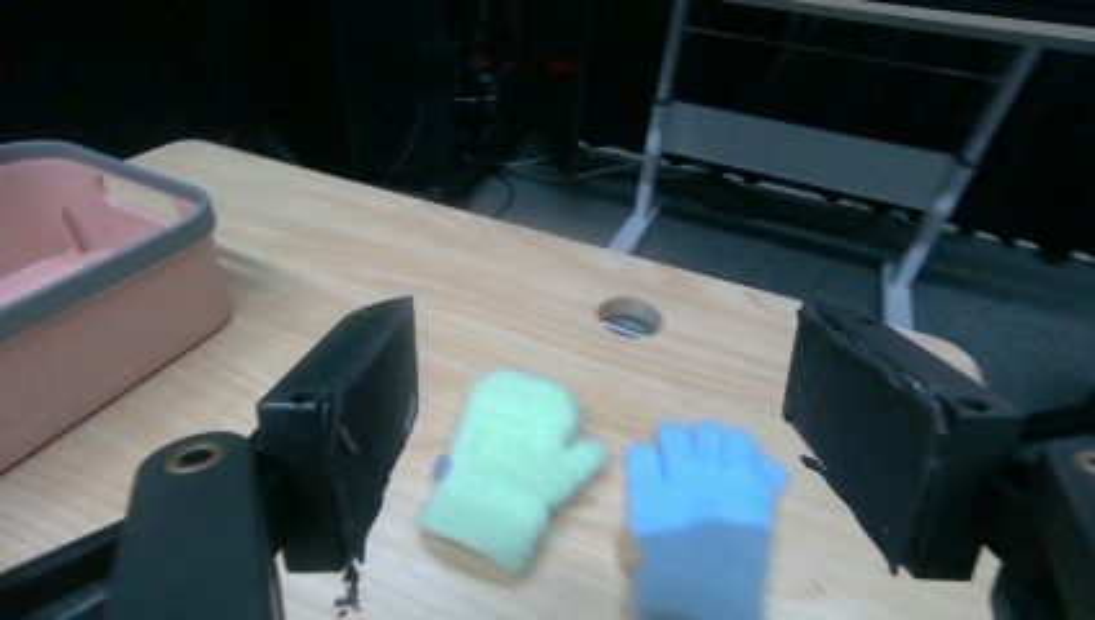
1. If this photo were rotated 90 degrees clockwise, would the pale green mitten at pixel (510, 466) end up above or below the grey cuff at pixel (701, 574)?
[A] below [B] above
[B] above
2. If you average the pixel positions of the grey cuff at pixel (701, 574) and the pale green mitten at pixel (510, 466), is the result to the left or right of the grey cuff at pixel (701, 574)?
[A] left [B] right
[A] left
